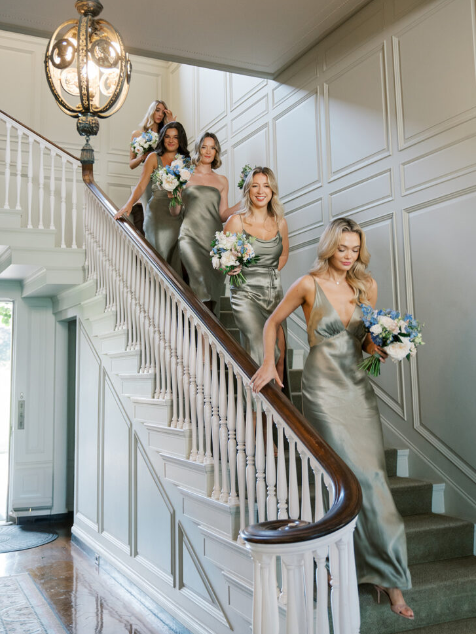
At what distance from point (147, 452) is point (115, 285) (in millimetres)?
1515

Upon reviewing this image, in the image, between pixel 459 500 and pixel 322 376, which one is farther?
pixel 459 500

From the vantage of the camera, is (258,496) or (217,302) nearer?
(258,496)

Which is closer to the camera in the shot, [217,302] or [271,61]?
[217,302]

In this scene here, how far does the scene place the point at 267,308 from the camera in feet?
13.5

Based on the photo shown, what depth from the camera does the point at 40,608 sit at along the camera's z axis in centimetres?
484

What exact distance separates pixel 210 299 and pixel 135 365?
83 centimetres

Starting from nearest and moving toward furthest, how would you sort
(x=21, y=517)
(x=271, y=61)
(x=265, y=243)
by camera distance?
(x=265, y=243), (x=271, y=61), (x=21, y=517)

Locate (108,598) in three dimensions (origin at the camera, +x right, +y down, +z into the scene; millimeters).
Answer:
(-1062, 2303, 5057)

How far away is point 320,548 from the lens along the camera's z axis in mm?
2122

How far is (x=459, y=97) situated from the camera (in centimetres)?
438

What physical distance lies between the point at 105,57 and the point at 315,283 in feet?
5.22

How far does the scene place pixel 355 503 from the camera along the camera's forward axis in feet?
7.56

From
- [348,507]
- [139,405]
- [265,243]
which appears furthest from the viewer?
[139,405]

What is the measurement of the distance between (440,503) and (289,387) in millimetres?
1384

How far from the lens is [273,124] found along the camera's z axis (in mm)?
6797

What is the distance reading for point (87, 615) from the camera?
4662 mm

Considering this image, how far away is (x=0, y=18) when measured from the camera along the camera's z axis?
18.0 feet

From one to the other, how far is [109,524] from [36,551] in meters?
1.30

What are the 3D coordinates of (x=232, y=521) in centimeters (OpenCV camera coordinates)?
(-3, 116, 352)

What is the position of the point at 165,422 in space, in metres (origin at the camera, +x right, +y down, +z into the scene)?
(-0.51, 0.75, 4.40)

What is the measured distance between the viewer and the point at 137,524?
5.16 meters

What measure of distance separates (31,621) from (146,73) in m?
8.01
